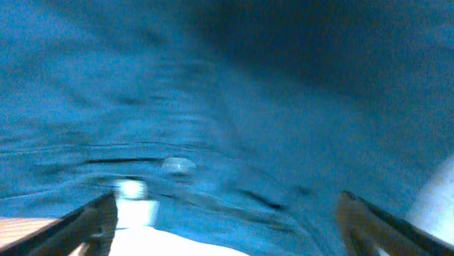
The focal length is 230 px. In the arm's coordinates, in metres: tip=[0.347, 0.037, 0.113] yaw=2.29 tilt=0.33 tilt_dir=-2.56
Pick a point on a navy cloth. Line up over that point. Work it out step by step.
Navy cloth: at (289, 92)
Going straight down, the gripper lands at: (219, 150)
Gap right in the image ≈ 0.063 m
Gap up in the image ≈ 0.055 m
Image right, in the arm's axes = (cos(yaw), sin(yaw)) = (cos(2.29), sin(2.29)) = (-0.659, 0.752)
Image up, in the arm's axes = (-sin(yaw), cos(yaw)) = (-0.752, -0.659)
Move = gap right × image right + gap up × image up = 0.063 × (-0.659, 0.752) + 0.055 × (-0.752, -0.659) = (-0.083, 0.011) m
Target = tip + move = (0.347, 0.037) + (-0.083, 0.011) = (0.264, 0.048) m
Distance to move = √((-0.083)² + 0.011²) = 0.084 m
Already lined up (within 0.02 m)? 0.084 ≥ 0.02, so no
